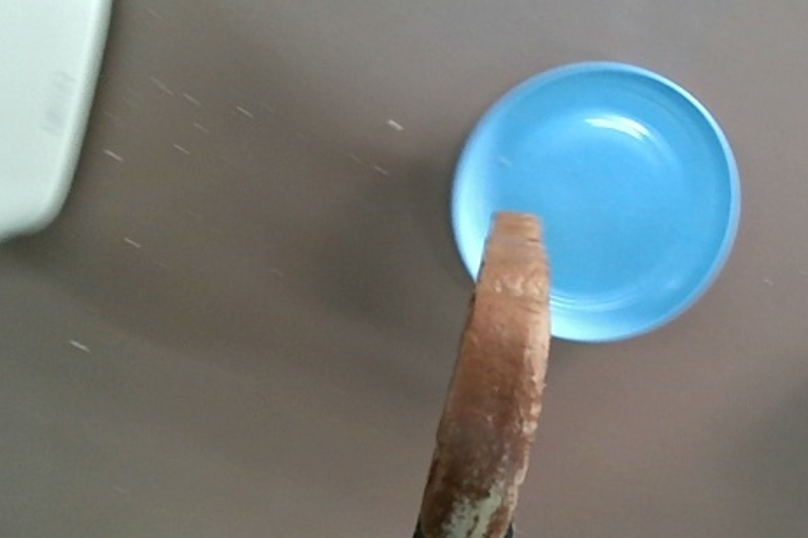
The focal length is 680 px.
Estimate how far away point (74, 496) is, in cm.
57.5
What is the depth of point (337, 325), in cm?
52.5
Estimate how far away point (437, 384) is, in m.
0.547
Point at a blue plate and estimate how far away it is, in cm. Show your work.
Pixel: (600, 149)
Edges: (486, 115), (713, 280)
Size in pixels = √((713 − 486)² + (280 − 115)²) = 281 px
True size ≈ 19.9 cm
Depth = focal length × true size ÷ size in pixels = 680 × 19.9 ÷ 281 = 48.2 cm
